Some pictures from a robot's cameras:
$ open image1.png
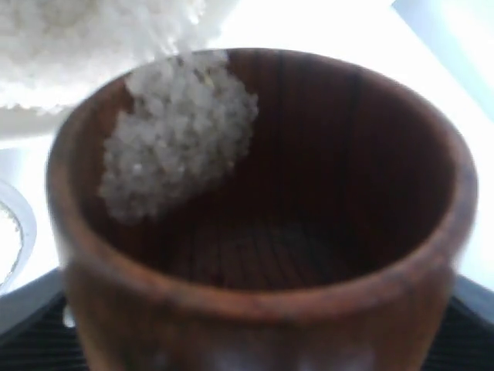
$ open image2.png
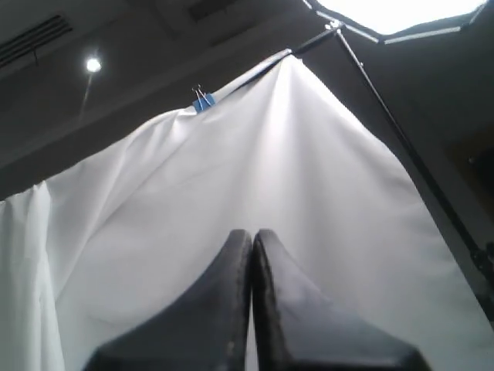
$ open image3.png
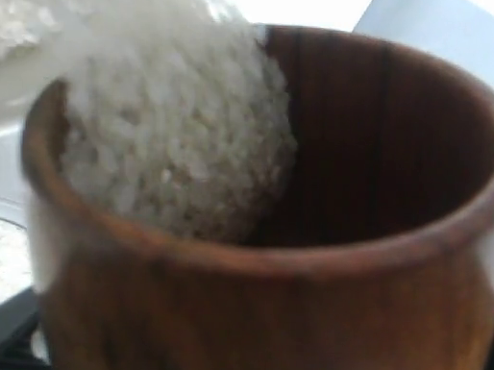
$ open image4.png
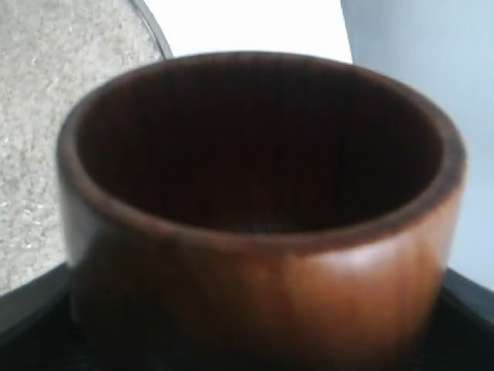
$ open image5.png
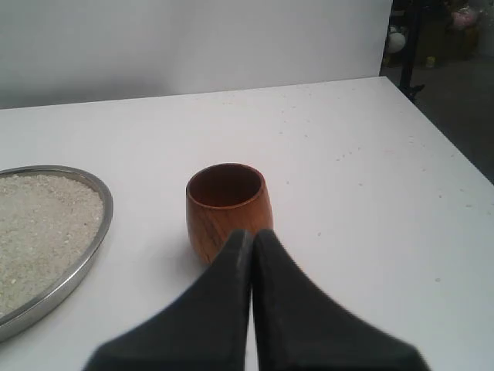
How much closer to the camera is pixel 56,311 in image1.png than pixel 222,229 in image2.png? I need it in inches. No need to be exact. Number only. 30
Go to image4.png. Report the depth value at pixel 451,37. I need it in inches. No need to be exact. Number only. 16
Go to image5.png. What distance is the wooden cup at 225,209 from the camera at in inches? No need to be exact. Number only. 11
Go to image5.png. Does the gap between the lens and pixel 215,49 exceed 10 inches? yes
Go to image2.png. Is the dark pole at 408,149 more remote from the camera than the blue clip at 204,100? no
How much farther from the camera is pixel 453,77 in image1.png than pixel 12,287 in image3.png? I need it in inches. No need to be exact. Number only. 6
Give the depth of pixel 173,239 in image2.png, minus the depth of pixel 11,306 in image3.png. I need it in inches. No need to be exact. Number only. 30
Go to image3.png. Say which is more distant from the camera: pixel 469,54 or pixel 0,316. pixel 469,54
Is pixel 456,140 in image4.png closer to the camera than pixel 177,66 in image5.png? yes
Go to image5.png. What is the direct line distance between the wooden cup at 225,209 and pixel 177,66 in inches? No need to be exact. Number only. 18
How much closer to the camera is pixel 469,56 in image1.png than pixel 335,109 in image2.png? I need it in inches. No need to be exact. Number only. 20
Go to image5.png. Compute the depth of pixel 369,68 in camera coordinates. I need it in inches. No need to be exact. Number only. 27
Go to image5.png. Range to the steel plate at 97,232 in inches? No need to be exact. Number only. 14
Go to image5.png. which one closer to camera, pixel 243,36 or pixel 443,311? pixel 443,311
